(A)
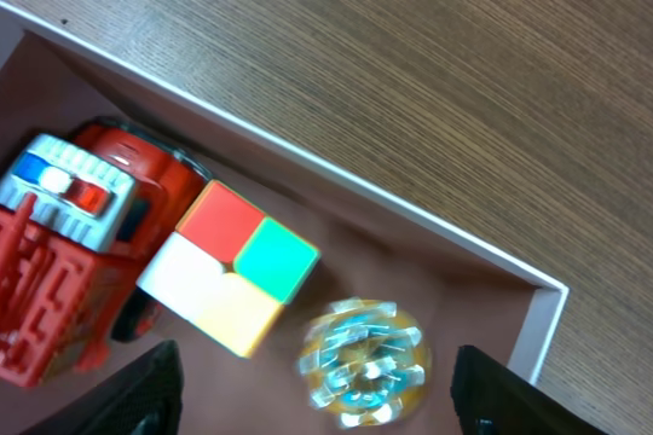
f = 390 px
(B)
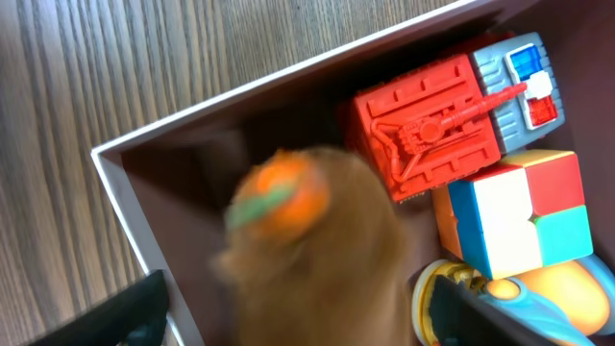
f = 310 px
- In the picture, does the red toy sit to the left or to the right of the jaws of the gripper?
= right
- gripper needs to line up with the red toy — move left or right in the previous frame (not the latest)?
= left
